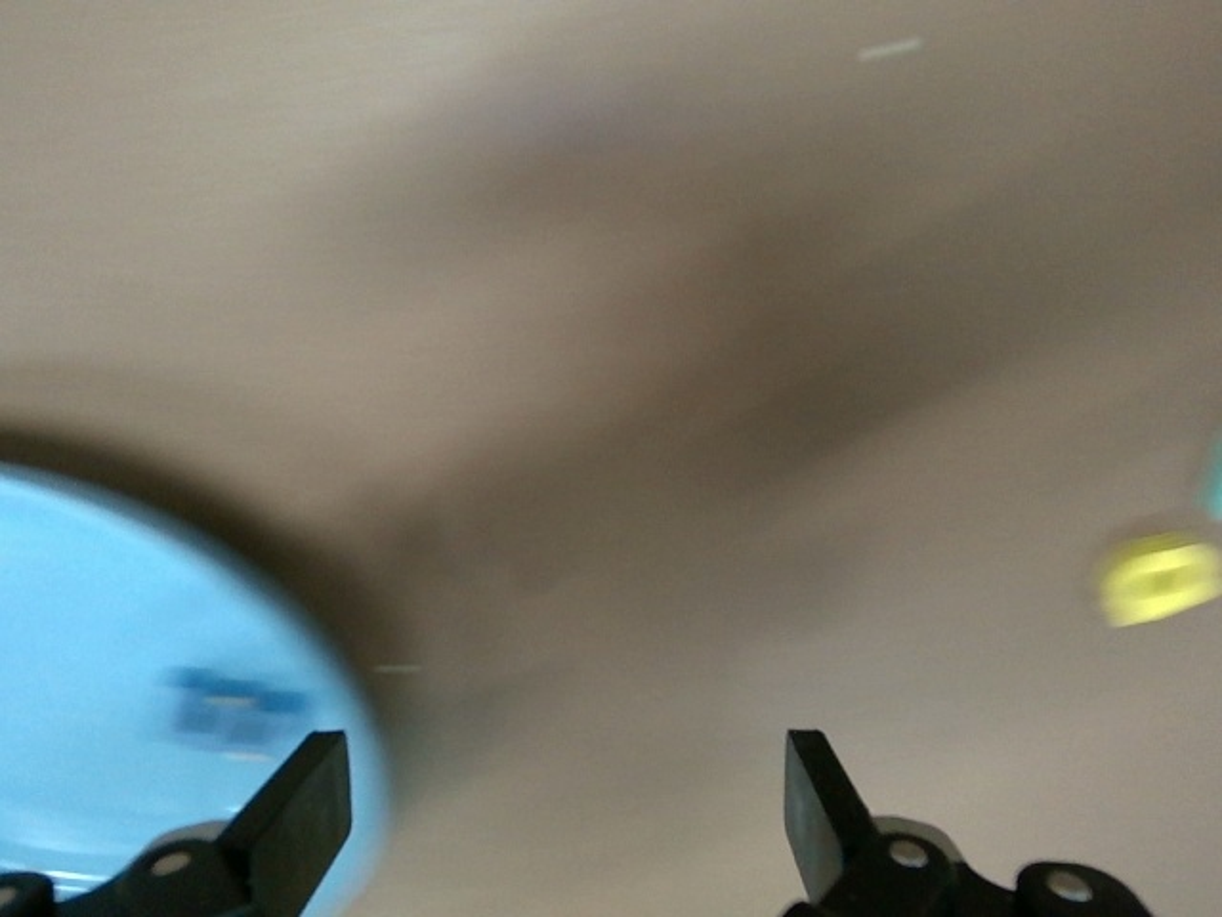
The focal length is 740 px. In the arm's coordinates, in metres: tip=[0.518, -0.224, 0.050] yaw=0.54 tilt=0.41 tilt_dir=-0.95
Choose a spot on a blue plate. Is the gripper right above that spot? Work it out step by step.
Blue plate: pixel (113, 669)
Spot straight below the gripper: (573, 585)
Gap right in the image ≈ -0.137 m
Gap up in the image ≈ -0.020 m
Image right, in the arm's axes = (cos(yaw), sin(yaw)) = (cos(0.54), sin(0.54)) = (0.858, 0.514)
Image up, in the arm's axes = (-sin(yaw), cos(yaw)) = (-0.514, 0.858)
Move = gap right * image right + gap up * image up = -0.137 * (0.858, 0.514) + (-0.020) * (-0.514, 0.858) = (-0.107, -0.088) m
Target = tip + move = (0.518, -0.224) + (-0.107, -0.088) = (0.411, -0.312) m
Length of the move = sqrt((-0.107)^2 + (-0.088)^2) = 0.139 m
Lined up (within 0.02 m)? 0.139 >= 0.02, so no
